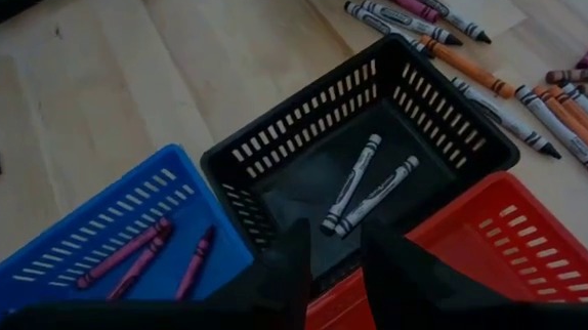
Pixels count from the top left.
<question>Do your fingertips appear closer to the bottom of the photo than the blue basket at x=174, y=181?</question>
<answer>yes</answer>
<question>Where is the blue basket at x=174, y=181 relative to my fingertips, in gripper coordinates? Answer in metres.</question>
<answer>left by 0.101 metres, down by 0.031 metres, forward by 0.117 metres</answer>
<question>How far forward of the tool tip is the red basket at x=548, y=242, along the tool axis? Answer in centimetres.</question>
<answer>5.2 centimetres</answer>
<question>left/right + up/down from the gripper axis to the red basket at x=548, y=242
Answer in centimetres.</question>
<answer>right by 11.5 centimetres, down by 3.8 centimetres</answer>
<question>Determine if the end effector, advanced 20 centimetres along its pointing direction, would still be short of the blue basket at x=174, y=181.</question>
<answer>no</answer>
